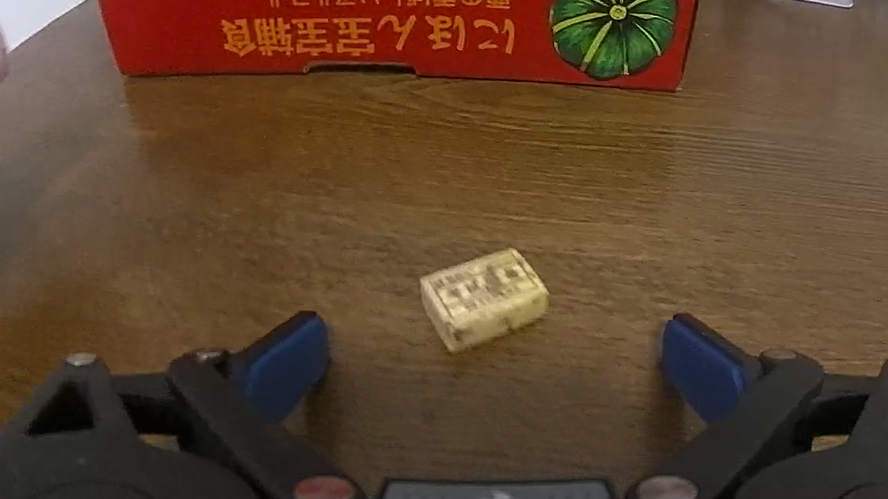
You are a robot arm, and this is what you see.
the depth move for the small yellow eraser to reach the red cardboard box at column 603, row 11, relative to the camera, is farther
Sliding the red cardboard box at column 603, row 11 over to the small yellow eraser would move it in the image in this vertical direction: down.
